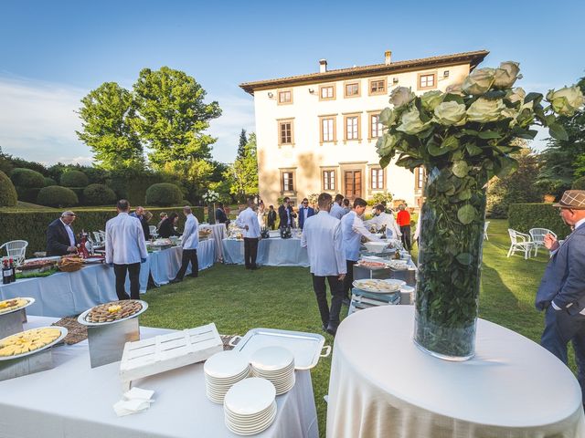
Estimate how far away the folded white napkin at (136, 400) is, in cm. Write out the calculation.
Edge pixels: (113, 408), (154, 392)
True span ≈ 22.3 cm
Span in the image = √((154 - 113)² + (408 - 392)²) = 44 px
Focal length ≈ 290 px
Depth = focal length × true span / span in the image = 290 × 22.3 / 44 = 147.0 cm
